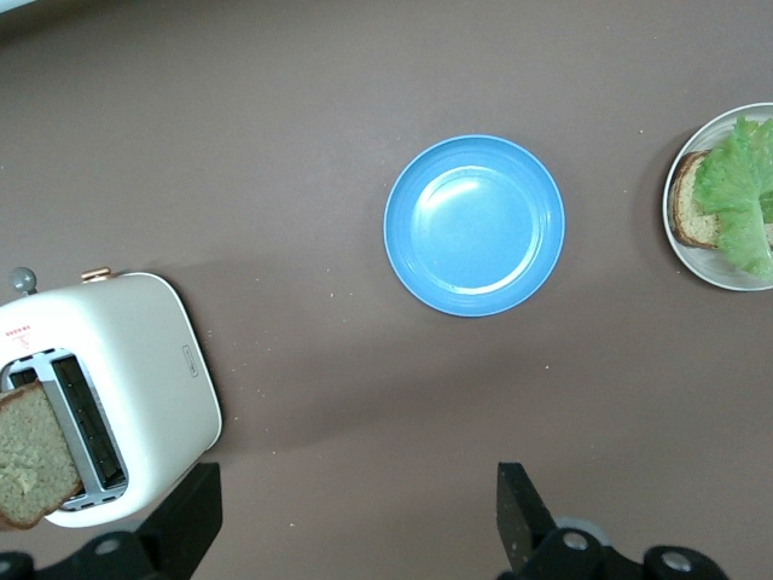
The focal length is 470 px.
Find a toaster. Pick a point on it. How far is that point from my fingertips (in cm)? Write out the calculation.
Where the fingertips would meet: pixel (361, 472), depth ≈ 16.4 cm
Toaster: pixel (109, 343), depth ≈ 41.9 cm
Ahead = object depth − fingertip depth = 41.9 − 16.4 = 25.5 cm
Right of the fingertips ≈ -24.3 cm
Down from the fingertips ≈ -1.9 cm
Distance = √(ahead² + right² + down²) = √(25.5² + (-24.3)² + (-1.9)²) = 35.3 cm
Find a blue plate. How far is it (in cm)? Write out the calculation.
Position in the image: (474, 218)
Opposite edges: (384, 225), (564, 225)
Span in pixels = 564 − 384 = 180 px
True span ≈ 19.9 cm
Depth = focal length × true span ÷ span in pixels = 470 × 19.9 ÷ 180 = 52.0 cm
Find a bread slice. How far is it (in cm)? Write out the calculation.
Position in the image: (39, 474)
Opposite edges: (41, 384), (41, 517)
Span in pixels = 517 − 384 = 133 px
True span ≈ 11.2 cm
Depth = focal length × true span ÷ span in pixels = 470 × 11.2 ÷ 133 = 39.6 cm
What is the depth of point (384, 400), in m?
0.572
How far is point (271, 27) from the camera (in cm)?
52.2
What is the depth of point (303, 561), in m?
0.606
